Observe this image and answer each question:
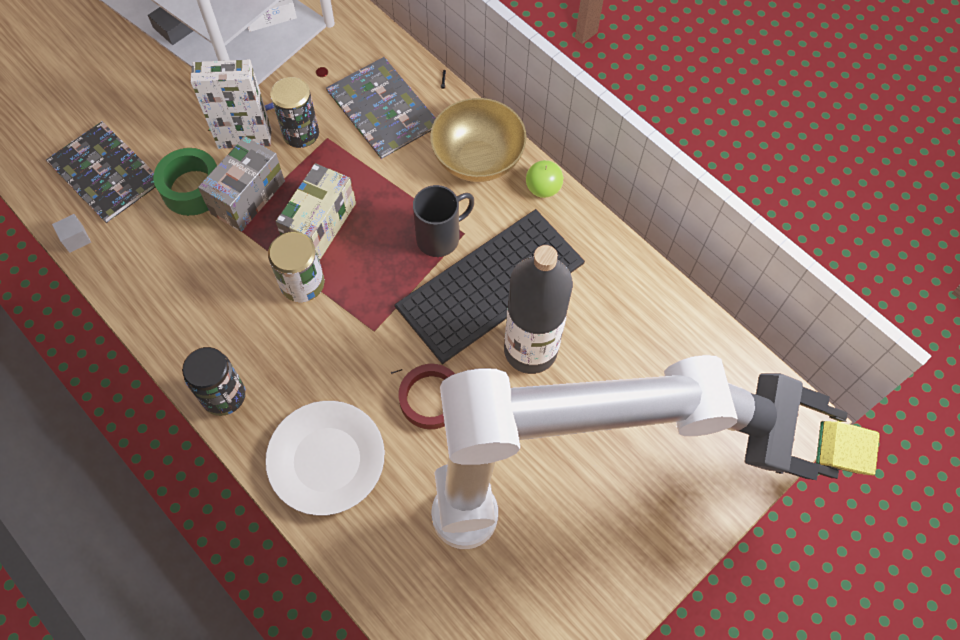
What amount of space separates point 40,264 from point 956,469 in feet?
7.995

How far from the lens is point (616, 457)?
1422 millimetres

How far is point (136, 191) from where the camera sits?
160.2cm

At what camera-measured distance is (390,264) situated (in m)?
1.558

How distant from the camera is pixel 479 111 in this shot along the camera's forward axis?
165.3 centimetres

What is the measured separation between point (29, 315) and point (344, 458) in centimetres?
143.5

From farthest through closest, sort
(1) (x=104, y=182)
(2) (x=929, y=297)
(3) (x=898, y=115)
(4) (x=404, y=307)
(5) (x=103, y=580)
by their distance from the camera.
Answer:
(3) (x=898, y=115)
(2) (x=929, y=297)
(1) (x=104, y=182)
(4) (x=404, y=307)
(5) (x=103, y=580)

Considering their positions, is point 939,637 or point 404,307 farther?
point 939,637

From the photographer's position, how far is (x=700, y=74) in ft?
9.208

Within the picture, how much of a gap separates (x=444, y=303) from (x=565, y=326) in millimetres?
202

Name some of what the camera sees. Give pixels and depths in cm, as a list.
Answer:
- cube [71, 233]: 153.3 cm

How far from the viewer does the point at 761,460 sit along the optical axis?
1204mm

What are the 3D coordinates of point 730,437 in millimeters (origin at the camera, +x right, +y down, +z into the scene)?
(390, 183, 1438)

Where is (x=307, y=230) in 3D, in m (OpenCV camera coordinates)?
(-0.279, -0.145, 1.492)

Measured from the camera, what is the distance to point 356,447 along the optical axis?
1.419m

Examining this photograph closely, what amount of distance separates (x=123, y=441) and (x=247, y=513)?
1.219 feet

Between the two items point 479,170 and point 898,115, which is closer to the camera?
point 479,170

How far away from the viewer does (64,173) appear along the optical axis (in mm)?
1616
